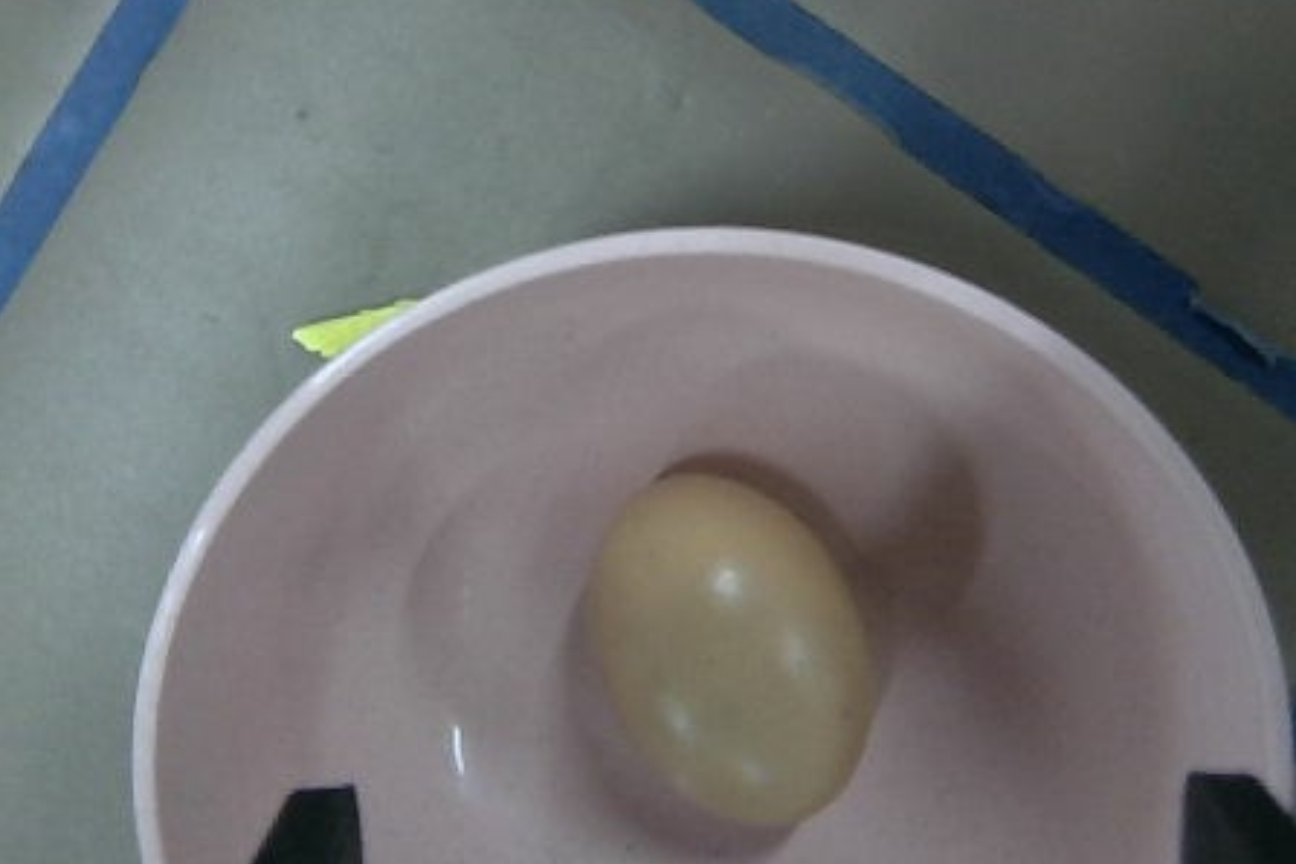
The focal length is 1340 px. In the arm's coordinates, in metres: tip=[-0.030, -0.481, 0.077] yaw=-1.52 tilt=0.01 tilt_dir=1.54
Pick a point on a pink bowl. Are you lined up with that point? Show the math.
Pink bowl: pixel (369, 607)
Going straight down, the gripper lands at: (744, 677)
Offset right in the image ~ -0.060 m
Offset up in the image ~ 0.008 m
Image right, in the arm's axes = (cos(yaw), sin(yaw)) = (cos(-1.52), sin(-1.52)) = (0.051, -0.999)
Image up, in the arm's axes = (-sin(yaw), cos(yaw)) = (0.999, 0.051)
Move = offset right * image right + offset up * image up = -0.060 * (0.051, -0.999) + 0.008 * (0.999, 0.051) = (0.005, 0.060) m
New position = tip + move = (-0.030, -0.481) + (0.005, 0.060) = (-0.025, -0.421) m
Distance to move = sqrt(0.005**2 + 0.060**2) = 0.060 m
Lined up (within 0.02 m)? 0.060 >= 0.02, so no
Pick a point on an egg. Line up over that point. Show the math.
Egg: pixel (723, 621)
Going straight down, the gripper lands at: (744, 677)
Offset right in the image ~ -0.003 m
Offset up in the image ~ 0.008 m
Image right, in the arm's axes = (cos(yaw), sin(yaw)) = (cos(-1.52), sin(-1.52)) = (0.051, -0.999)
Image up, in the arm's axes = (-sin(yaw), cos(yaw)) = (0.999, 0.051)
Move = offset right * image right + offset up * image up = -0.003 * (0.051, -0.999) + 0.008 * (0.999, 0.051) = (0.008, 0.003) m
New position = tip + move = (-0.030, -0.481) + (0.008, 0.003) = (-0.022, -0.478) m
Distance to move = sqrt(0.008**2 + 0.003**2) = 0.009 m
Lined up already (within 0.02 m)? 0.009 < 0.02, so yes
